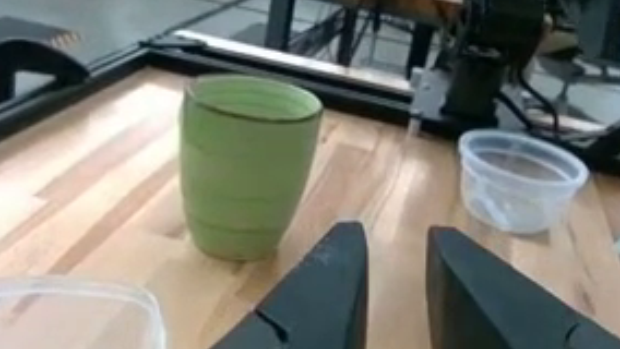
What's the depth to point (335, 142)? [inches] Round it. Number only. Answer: 29
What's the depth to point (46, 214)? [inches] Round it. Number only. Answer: 20
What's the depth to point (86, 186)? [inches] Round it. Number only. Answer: 22
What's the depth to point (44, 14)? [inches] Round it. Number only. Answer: 152
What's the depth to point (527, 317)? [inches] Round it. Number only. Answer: 3
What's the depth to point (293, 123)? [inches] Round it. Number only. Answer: 18
